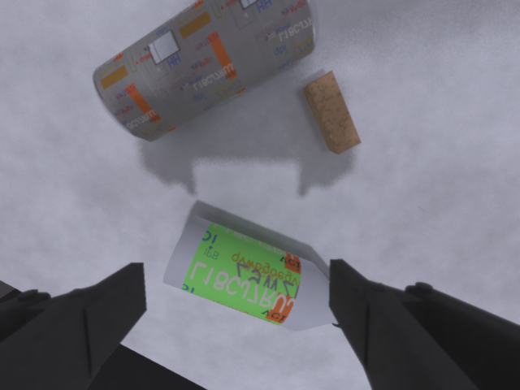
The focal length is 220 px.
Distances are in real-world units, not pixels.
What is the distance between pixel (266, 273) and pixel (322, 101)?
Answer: 0.129 m.
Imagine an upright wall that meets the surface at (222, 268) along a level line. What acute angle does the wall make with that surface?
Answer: 59°.
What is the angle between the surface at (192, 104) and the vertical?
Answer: 34°.
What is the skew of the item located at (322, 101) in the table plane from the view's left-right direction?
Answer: 61°.
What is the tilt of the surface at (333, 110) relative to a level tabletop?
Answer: 0°.
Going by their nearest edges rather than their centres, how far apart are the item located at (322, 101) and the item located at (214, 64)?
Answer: 0.015 m.
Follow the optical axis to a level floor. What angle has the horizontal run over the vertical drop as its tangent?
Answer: 18°.
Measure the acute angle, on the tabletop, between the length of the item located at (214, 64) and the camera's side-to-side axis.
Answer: 26°.
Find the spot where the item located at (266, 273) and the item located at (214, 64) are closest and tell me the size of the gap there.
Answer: 0.065 m.
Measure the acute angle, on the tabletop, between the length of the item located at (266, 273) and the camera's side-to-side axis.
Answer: 23°.
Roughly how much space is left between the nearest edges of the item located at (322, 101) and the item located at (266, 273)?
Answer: 0.091 m.
